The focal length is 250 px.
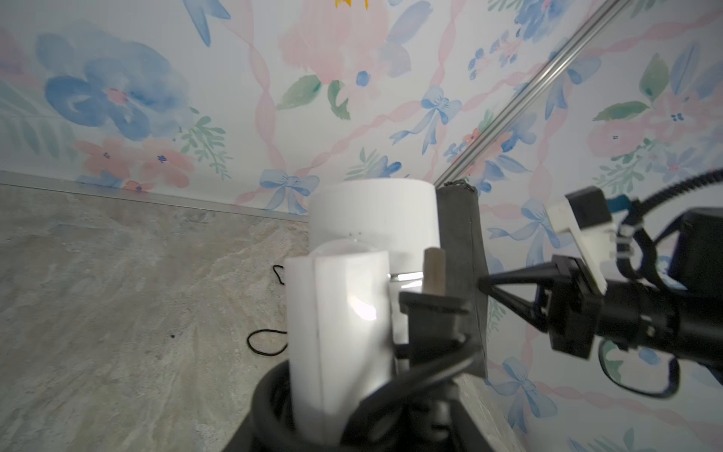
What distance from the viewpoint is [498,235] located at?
75.2 centimetres

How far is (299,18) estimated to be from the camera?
0.372 meters

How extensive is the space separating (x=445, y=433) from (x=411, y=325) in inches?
0.97

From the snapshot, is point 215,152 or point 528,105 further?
point 528,105

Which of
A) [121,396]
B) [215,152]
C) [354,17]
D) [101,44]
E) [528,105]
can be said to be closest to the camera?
[121,396]

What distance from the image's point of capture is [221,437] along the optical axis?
11.67 inches

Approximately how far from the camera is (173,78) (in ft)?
1.162

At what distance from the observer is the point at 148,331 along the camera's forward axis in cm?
31.7

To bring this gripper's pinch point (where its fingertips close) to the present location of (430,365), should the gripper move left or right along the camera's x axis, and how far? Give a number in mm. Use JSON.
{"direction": "right", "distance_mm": 19}

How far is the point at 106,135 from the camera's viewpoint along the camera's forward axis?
36.4 cm

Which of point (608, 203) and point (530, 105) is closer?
point (608, 203)

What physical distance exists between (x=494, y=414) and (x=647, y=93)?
30.68 inches

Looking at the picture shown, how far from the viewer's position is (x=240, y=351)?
14.43 inches

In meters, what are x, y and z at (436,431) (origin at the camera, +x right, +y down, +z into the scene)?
(0.019, 0.045, 0.061)

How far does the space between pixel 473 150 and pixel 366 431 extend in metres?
0.872

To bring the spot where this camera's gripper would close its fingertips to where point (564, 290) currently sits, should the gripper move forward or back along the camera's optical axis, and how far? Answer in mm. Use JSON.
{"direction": "forward", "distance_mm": 157}

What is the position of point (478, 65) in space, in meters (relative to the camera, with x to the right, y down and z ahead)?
(0.283, -0.356, 0.584)

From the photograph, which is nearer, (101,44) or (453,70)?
(101,44)

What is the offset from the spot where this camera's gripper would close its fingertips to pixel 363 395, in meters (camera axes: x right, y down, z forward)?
(0.002, -0.009, -0.028)

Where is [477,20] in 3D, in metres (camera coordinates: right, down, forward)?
(0.240, -0.389, 0.502)

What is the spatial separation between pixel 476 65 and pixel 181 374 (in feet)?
2.516

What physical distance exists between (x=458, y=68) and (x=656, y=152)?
0.460 m

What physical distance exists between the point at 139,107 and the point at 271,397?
454mm

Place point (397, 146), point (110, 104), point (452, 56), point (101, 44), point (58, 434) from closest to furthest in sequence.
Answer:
point (58, 434)
point (101, 44)
point (110, 104)
point (452, 56)
point (397, 146)

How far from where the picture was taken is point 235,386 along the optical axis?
337 mm

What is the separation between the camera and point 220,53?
0.359m

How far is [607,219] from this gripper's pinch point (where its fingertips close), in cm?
28.2
